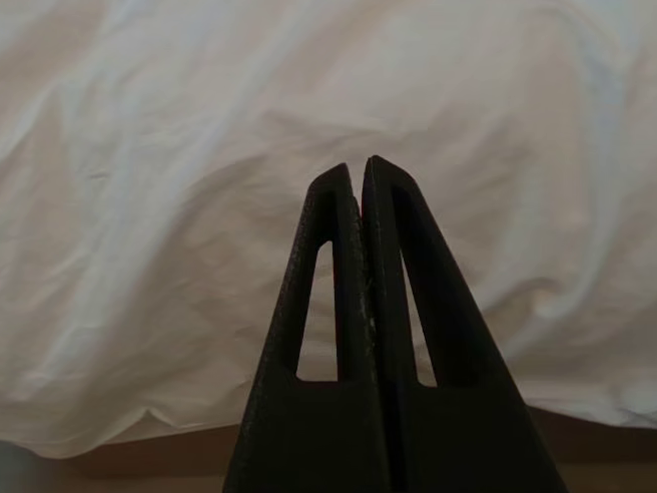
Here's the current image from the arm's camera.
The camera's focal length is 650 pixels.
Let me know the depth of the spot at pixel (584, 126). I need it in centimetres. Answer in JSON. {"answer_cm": 35.5}
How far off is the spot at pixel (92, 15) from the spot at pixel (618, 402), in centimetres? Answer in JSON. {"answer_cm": 42.3}
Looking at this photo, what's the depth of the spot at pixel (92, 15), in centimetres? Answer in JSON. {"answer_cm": 42.4}
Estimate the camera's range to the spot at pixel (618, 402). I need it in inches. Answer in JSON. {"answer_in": 16.5}
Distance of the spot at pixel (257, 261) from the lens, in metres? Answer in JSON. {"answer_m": 0.381}
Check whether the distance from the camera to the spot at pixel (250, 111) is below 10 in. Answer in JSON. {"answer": false}
